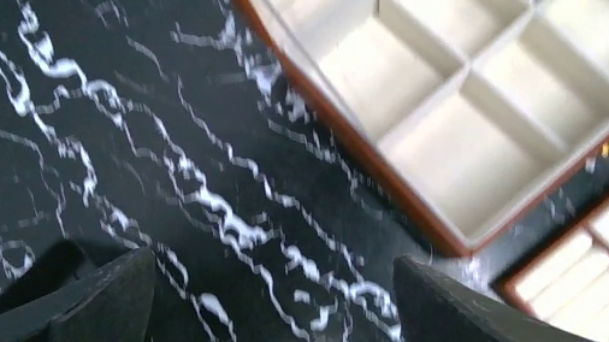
(1) Along the gripper's pointing axis, does a displacement of 30cm bring the fingertips beyond the plane level with the cream jewelry tray @ <509, 42>? Return JSON.
Solution: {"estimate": true}
(2) Toward which side of the frame must the cream jewelry tray @ <509, 42> be moved to get to the marble @ <107, 108>? Say left or right. Return JSON.
Solution: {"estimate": "left"}
(3) Image question: is the marble @ <107, 108> up or down from the cream jewelry tray @ <509, 42>? Return JSON.
Solution: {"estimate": "down"}
